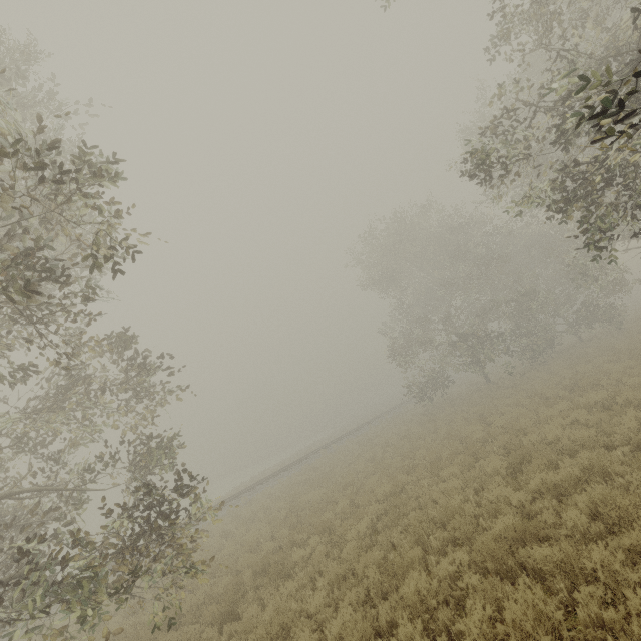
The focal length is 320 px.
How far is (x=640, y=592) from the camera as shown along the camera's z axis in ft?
12.5

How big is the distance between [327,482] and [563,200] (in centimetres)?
1595

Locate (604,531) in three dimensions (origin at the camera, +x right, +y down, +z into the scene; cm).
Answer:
(483, 358, 545)

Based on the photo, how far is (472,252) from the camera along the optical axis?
74.0 ft

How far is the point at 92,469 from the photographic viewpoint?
29.0 ft

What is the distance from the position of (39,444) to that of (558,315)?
3290cm

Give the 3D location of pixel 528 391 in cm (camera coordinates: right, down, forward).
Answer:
(1160, 394, 1789)

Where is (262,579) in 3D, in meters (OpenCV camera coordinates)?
(-1.67, 7.50, 9.28)

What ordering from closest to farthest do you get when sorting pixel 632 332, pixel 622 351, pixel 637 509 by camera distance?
pixel 637 509 → pixel 622 351 → pixel 632 332

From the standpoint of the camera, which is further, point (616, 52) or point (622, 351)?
point (622, 351)

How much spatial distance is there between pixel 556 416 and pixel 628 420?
316cm

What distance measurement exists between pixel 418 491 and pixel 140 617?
377 inches

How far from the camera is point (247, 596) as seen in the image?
8.77 meters

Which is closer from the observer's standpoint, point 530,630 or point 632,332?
point 530,630

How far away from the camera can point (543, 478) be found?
7.29 meters

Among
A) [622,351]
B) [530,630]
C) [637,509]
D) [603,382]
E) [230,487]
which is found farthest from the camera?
[230,487]

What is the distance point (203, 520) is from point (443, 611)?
20.0 ft

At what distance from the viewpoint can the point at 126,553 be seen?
6844 mm

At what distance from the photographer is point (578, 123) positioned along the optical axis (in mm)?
3639

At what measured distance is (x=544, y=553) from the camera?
16.9 feet

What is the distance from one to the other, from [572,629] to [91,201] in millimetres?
8938

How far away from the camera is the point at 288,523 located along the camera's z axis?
12766mm

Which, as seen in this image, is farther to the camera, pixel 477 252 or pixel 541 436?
pixel 477 252
